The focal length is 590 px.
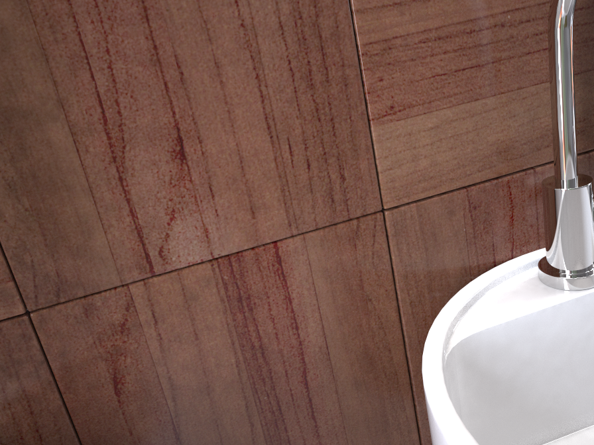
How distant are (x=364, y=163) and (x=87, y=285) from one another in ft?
0.84

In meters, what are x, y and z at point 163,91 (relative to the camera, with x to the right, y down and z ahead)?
(-0.10, -0.10, 0.46)

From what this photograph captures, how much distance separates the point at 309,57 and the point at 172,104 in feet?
0.38

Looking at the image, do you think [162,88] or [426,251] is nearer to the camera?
[162,88]

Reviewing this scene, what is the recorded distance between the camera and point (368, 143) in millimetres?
513

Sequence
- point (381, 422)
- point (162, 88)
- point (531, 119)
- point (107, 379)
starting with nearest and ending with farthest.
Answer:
point (162, 88) → point (107, 379) → point (531, 119) → point (381, 422)

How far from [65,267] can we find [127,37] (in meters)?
0.19

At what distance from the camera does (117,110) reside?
45 cm

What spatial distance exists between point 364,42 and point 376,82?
0.11 feet

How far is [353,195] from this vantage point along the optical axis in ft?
1.72

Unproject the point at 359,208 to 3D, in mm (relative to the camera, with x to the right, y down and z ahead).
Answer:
(56, -12, 529)

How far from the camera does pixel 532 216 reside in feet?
1.90

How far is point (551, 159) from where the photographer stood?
1.86 ft

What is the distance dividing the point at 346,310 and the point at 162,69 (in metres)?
0.27

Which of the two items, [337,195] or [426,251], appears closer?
[337,195]

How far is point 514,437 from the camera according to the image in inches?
21.5

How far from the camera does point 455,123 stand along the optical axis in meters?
0.53

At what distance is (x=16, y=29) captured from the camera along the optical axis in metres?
0.42

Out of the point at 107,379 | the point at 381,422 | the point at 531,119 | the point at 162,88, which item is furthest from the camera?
the point at 381,422

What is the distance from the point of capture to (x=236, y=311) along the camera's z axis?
53 centimetres

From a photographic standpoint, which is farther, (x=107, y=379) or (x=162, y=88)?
(x=107, y=379)

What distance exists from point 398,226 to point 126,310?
0.25 m

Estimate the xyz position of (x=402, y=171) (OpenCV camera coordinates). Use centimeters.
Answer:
(9, -5, 53)
